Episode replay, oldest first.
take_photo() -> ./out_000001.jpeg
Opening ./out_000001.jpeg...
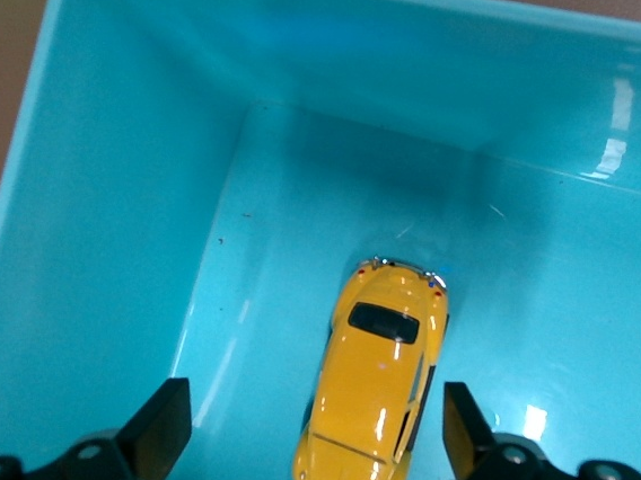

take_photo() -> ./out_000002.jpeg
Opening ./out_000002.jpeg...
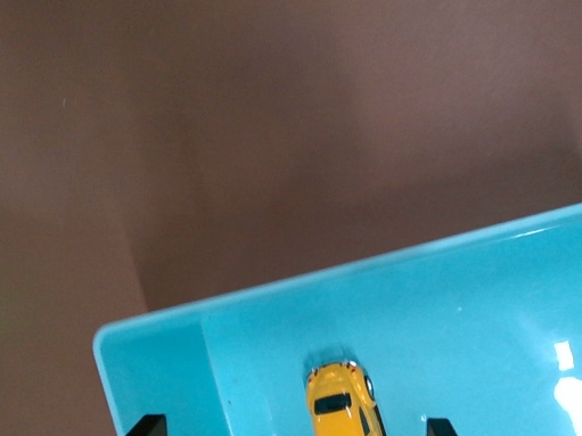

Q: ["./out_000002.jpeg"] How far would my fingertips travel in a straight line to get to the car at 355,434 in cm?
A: Estimated at 14.2 centimetres.
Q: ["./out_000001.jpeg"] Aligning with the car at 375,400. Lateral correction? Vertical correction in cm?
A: The move is 2.1 centimetres to the right and 0.4 centimetres down.
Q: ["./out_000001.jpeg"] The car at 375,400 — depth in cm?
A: Somewhere near 16.5 centimetres.
